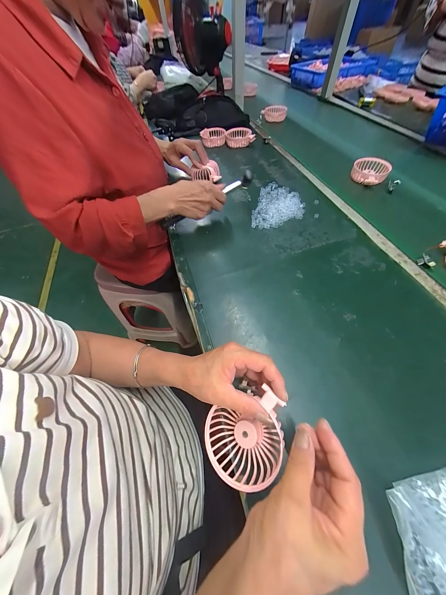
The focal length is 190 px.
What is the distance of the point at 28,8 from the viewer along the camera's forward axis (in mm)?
271

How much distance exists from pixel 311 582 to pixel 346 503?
0.168 feet

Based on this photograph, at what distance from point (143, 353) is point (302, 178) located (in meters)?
0.605

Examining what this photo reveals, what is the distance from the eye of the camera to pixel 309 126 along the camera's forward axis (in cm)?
92.1

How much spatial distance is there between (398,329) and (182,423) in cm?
38.3

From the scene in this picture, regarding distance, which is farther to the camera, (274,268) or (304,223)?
(304,223)

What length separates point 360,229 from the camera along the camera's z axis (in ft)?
1.437

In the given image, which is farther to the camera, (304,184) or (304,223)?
(304,184)

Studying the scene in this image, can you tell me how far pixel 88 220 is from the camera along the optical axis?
0.368 metres

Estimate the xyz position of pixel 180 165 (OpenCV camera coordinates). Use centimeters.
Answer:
(-12.6, -39.4, 58.3)

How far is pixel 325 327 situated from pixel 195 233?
1.191 ft

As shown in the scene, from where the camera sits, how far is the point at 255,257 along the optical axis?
1.355 feet

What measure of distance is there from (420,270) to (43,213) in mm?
692

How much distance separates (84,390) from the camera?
0.215 m

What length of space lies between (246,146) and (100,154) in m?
0.531

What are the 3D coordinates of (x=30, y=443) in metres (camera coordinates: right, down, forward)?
(-0.143, 0.108, 0.144)

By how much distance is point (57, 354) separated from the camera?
211 millimetres

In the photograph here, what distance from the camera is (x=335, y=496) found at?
153 mm

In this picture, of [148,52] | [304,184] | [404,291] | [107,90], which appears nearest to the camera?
[404,291]

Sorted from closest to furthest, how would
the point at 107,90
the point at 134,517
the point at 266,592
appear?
the point at 266,592 → the point at 134,517 → the point at 107,90

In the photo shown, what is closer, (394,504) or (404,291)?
(394,504)

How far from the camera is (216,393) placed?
211mm

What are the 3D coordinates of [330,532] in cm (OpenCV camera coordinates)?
(7.6, 16.6, 13.8)
